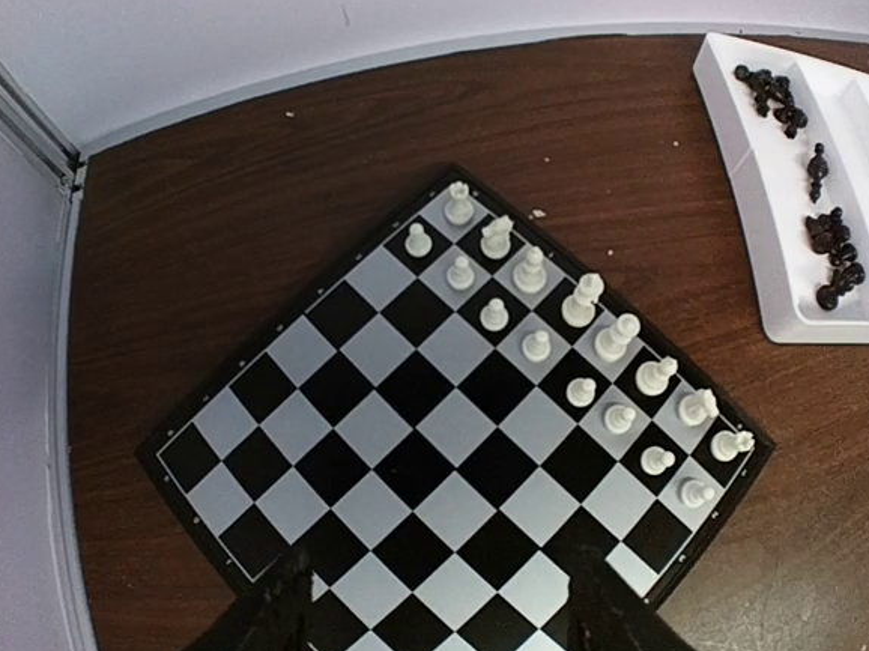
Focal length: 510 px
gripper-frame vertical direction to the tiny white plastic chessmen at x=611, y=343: Down.
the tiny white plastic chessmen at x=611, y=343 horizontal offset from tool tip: Right: 95 mm.
